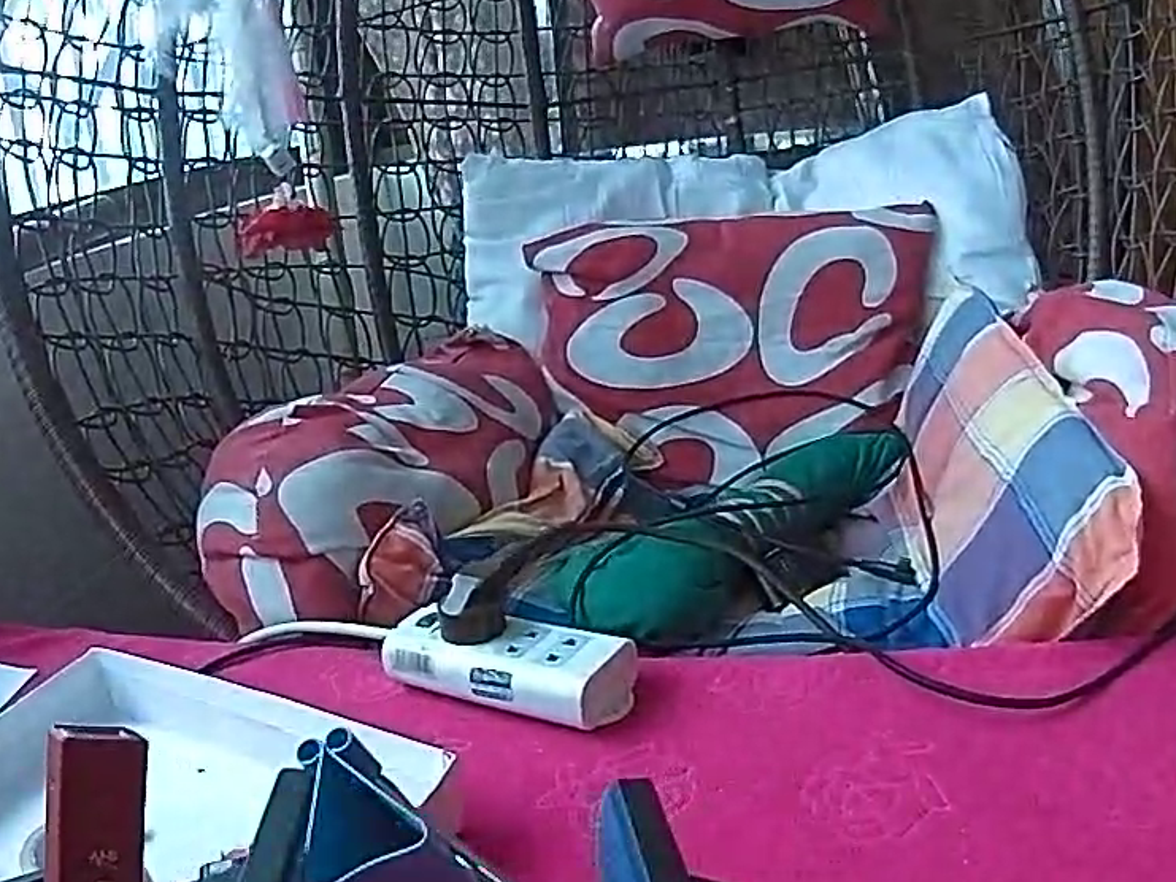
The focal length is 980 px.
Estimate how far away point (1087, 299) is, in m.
0.480
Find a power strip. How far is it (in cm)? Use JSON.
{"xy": [540, 671], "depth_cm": 46.5}
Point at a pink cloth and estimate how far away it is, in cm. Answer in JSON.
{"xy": [1087, 849], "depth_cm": 31.0}
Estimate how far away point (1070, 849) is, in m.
0.313
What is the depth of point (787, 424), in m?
0.800
